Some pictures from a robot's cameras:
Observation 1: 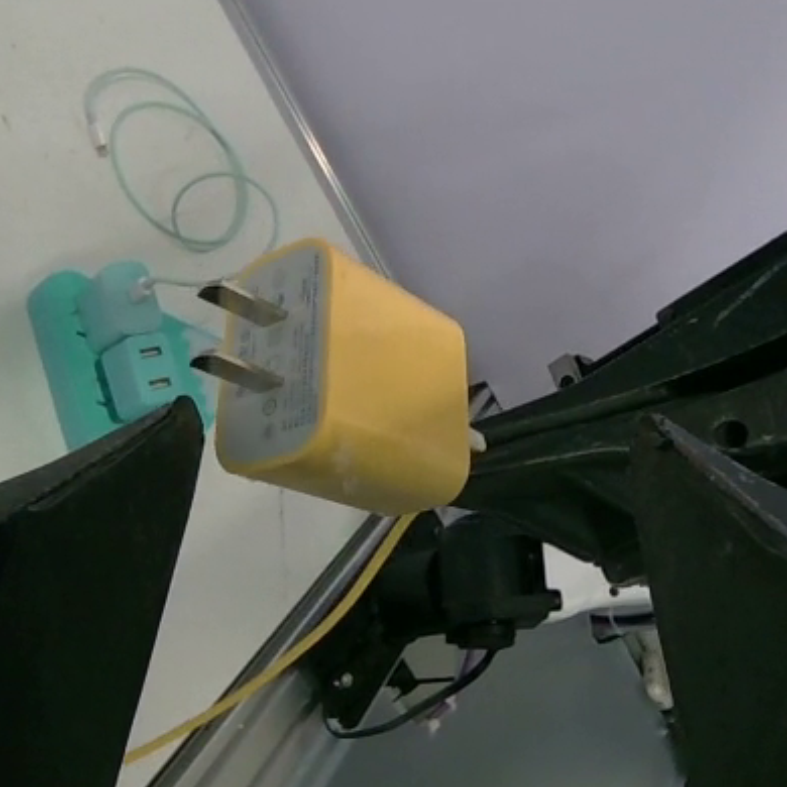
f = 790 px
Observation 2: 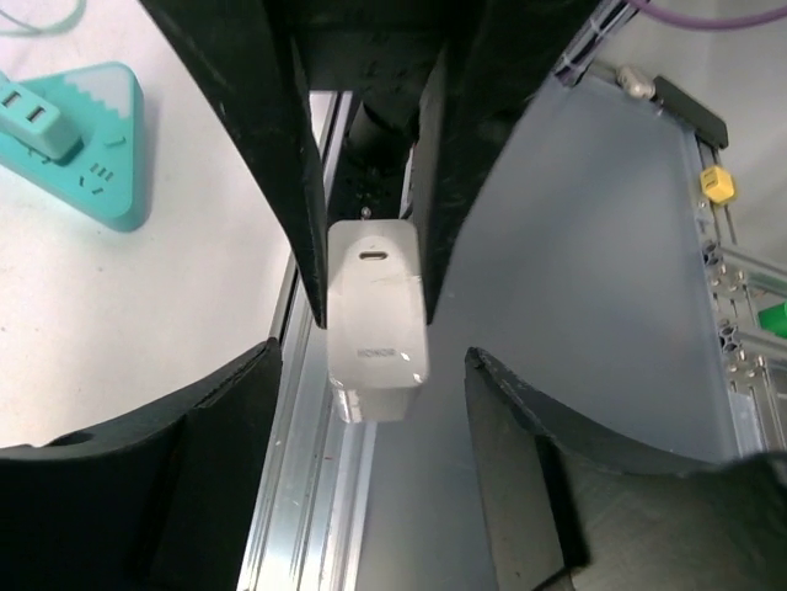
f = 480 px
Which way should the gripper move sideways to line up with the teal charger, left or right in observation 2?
Left.
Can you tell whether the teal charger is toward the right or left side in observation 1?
Left.
